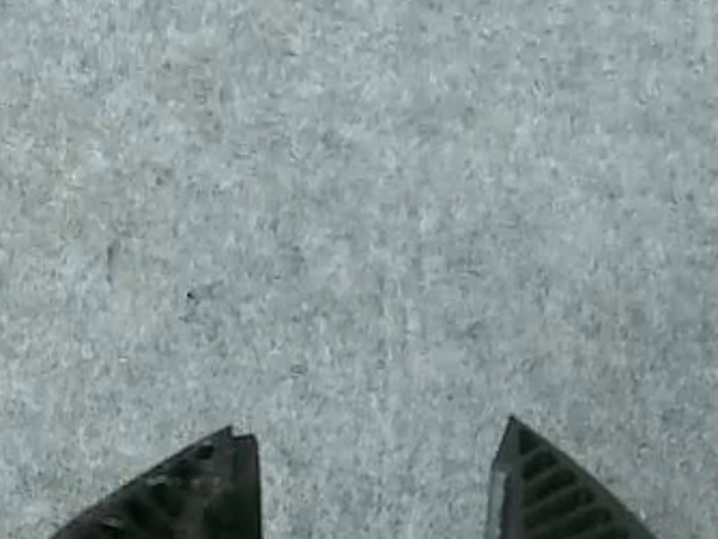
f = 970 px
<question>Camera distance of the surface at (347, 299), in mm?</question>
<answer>roughly 322 millimetres</answer>
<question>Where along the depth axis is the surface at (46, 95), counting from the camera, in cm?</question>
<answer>roughly 32 centimetres</answer>
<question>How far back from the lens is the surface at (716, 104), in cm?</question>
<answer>roughly 37 centimetres</answer>
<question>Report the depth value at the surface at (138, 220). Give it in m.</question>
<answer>roughly 0.32 metres</answer>
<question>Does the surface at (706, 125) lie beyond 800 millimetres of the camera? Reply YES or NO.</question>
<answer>NO</answer>
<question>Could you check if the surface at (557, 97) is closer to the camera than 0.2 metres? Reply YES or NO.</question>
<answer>NO</answer>
